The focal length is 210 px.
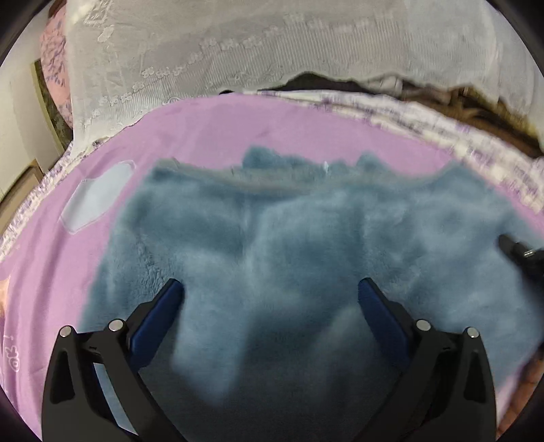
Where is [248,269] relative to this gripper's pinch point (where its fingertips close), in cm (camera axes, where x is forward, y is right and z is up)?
(-1.7, -1.1, 0.9)

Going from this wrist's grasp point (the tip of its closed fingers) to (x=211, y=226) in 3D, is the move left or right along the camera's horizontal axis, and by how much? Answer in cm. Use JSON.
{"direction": "left", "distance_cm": 3.5}

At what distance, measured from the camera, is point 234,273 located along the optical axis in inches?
4.40

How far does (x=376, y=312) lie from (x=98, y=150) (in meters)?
0.668

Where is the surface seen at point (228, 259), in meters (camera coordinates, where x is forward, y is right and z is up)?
(0.117, -0.023, -0.021)

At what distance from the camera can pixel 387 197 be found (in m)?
0.130

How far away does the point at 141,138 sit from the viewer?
0.368 meters

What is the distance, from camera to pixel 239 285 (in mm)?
107

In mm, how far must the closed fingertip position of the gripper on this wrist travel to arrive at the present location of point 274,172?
82

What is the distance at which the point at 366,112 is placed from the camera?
30.2 centimetres

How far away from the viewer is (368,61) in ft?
1.144

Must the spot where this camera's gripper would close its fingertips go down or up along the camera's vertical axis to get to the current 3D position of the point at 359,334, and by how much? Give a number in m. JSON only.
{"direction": "down", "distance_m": 0.019}

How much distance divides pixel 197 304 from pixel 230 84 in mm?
577

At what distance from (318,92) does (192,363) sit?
0.477 m

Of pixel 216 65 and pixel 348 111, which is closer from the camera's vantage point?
pixel 348 111

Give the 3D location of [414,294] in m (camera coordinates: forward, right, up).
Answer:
(0.085, 0.076, -0.037)

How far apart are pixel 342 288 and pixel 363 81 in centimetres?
52.4

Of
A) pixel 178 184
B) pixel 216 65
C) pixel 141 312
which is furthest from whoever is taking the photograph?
pixel 216 65

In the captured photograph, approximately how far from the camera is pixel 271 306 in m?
0.097

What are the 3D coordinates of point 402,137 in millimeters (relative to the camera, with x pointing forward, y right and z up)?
(248, 199, 129)

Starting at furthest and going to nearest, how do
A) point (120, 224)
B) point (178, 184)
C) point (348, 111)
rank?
point (348, 111) > point (178, 184) > point (120, 224)

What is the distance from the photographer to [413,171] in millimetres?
201

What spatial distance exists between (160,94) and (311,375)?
727 mm

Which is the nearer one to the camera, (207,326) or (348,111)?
(207,326)

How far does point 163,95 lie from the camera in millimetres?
499

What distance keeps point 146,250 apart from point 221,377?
0.277ft

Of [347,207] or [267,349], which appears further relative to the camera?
[347,207]
